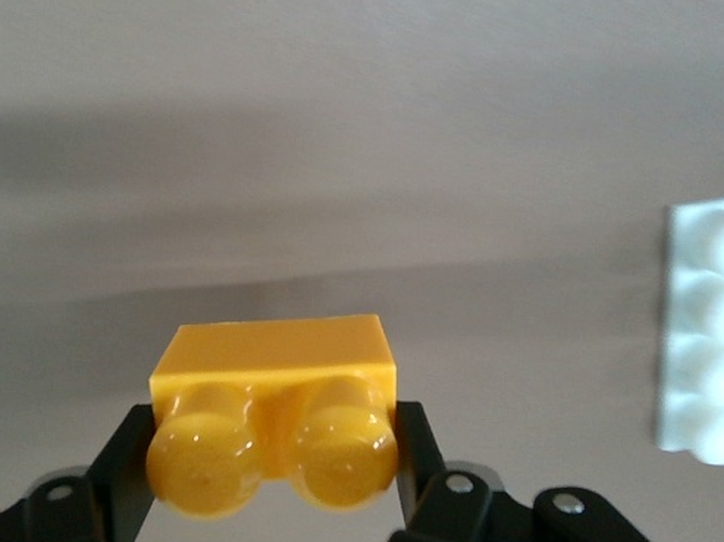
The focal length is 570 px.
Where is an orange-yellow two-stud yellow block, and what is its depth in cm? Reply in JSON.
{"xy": [262, 400], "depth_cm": 14.0}
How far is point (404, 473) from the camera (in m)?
0.134
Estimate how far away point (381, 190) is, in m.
0.232
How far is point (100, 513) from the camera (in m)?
0.114
